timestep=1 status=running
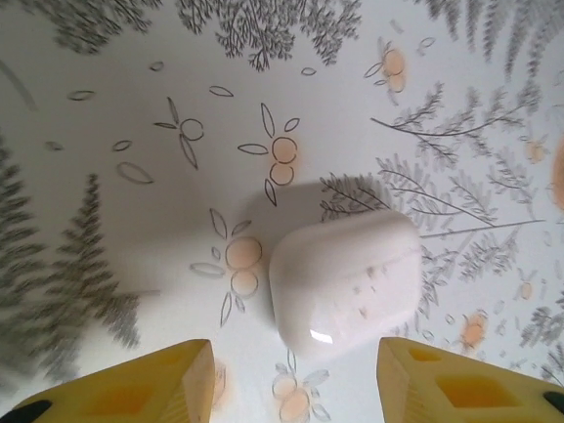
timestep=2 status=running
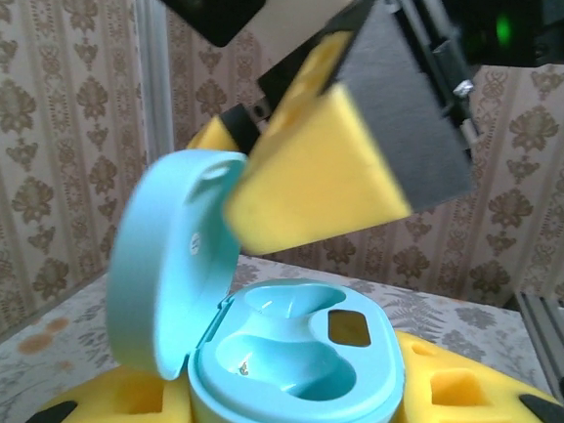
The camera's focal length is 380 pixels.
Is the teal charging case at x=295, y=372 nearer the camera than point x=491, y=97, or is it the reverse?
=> the teal charging case at x=295, y=372
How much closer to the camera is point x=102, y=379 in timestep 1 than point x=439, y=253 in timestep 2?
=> 24.8 inches
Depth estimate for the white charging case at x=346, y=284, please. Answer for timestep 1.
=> 4.7 inches
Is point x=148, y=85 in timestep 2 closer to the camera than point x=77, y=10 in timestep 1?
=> no
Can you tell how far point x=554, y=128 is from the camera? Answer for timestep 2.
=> 22.7 inches
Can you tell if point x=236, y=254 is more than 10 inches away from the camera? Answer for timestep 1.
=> no
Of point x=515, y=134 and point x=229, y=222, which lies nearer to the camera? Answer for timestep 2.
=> point x=229, y=222
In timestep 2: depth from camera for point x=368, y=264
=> 29.7 inches
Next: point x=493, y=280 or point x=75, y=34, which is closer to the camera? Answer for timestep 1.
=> point x=75, y=34
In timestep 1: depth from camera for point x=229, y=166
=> 4.7 inches
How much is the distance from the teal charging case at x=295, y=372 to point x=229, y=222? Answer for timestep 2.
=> 1.4 inches
